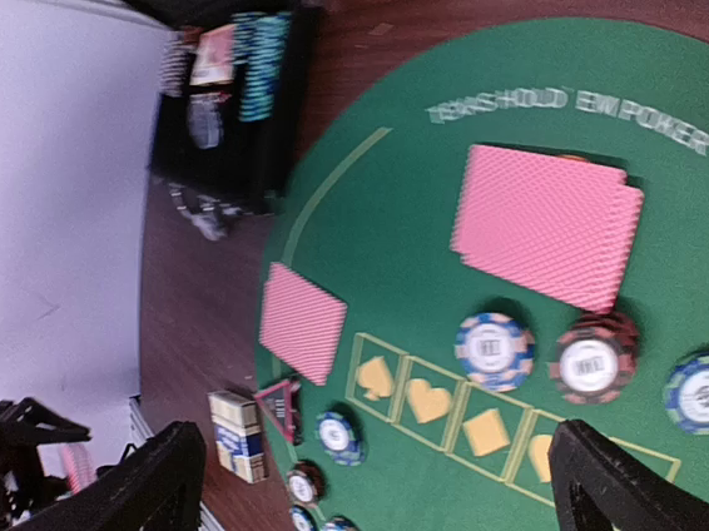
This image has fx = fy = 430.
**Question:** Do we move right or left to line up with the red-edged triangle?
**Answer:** Left

